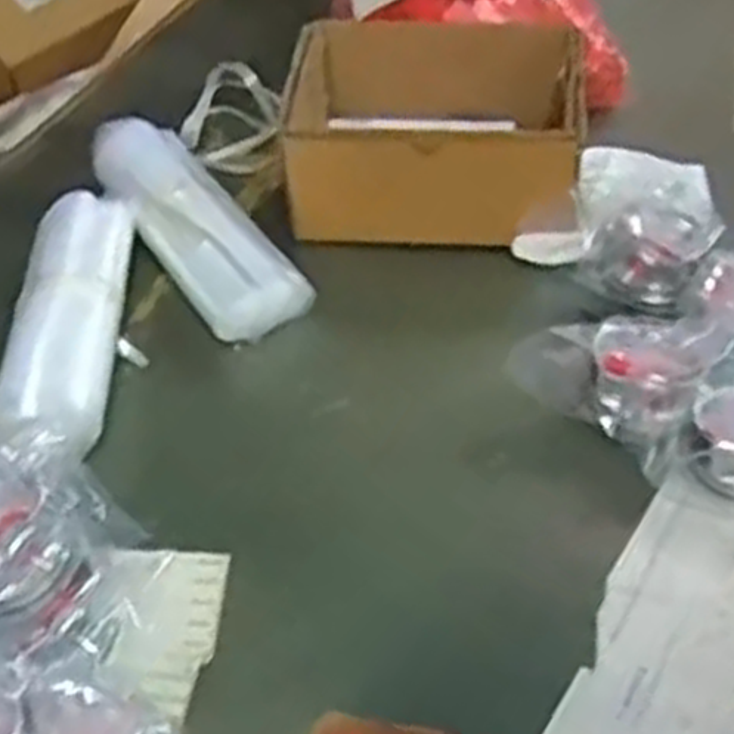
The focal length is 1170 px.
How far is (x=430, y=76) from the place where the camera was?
0.888 metres

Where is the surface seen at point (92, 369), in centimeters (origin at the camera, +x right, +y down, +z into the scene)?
(-16.6, 0.3, 72.2)

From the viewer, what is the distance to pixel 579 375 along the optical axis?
70.1cm

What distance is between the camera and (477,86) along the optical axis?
0.888 meters

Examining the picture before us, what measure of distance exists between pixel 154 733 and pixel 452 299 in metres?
0.368

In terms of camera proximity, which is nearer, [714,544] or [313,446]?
[714,544]

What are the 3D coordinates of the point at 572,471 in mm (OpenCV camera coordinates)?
(122, 62, 688)

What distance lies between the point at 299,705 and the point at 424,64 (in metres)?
0.492

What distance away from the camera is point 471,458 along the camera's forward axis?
27.67 inches

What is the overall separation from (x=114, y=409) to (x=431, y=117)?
33.1 centimetres

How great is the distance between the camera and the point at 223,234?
31.36 inches

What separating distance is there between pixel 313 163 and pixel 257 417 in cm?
18.0

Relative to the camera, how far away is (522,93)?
0.884 m

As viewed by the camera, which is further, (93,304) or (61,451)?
(93,304)

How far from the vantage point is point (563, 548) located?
662 millimetres

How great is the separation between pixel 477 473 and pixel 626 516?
0.302 feet

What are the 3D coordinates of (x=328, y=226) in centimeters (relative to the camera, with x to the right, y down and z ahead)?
(-2.6, -9.7, 82.8)

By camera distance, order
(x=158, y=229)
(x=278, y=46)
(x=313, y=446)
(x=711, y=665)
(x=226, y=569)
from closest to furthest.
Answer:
(x=711, y=665), (x=226, y=569), (x=313, y=446), (x=158, y=229), (x=278, y=46)

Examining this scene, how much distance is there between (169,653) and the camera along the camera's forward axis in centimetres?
62.3

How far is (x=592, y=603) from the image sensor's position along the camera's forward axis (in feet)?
2.093

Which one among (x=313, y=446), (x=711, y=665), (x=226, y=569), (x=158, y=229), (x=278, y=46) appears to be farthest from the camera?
(x=278, y=46)

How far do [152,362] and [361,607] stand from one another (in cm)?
22.8

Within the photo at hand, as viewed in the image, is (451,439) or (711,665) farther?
(451,439)
